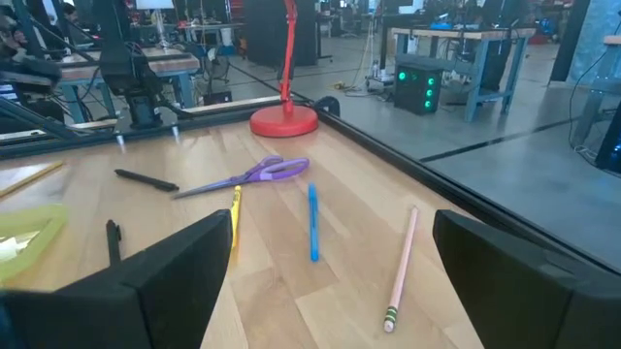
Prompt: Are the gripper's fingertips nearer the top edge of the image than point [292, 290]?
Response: yes

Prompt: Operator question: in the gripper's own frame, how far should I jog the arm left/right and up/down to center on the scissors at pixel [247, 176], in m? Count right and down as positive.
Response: [-0.105, 0.116]

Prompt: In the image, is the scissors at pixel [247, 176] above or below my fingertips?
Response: above

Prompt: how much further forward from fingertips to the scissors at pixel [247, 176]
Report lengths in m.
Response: 0.352

